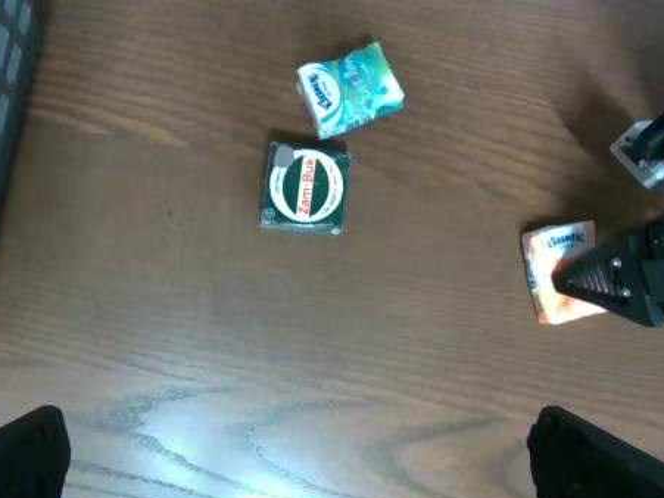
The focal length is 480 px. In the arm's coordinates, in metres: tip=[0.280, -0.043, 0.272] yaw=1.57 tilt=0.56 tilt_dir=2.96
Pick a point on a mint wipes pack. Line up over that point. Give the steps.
Mint wipes pack: pixel (348, 87)
Going straight down, the gripper lands at: (252, 343)
Gap right in the image ≈ 0.067 m
Gap up in the image ≈ 0.191 m
Image right, in the arm's axes = (cos(yaw), sin(yaw)) = (cos(1.57), sin(1.57)) = (0.001, 1.000)
Image up, in the arm's axes = (-sin(yaw), cos(yaw)) = (-1.000, 0.001)
Move = gap right × image right + gap up × image up = 0.067 × (0.001, 1.000) + 0.191 × (-1.000, 0.001) = (-0.191, 0.067) m
Goal = tip + move = (0.280, -0.043) + (-0.191, 0.067) = (0.089, 0.024) m
Length of the move = √((-0.191)² + 0.067²) = 0.202 m
Lined up to begin with (within 0.02 m)? 0.202 ≥ 0.02, so no
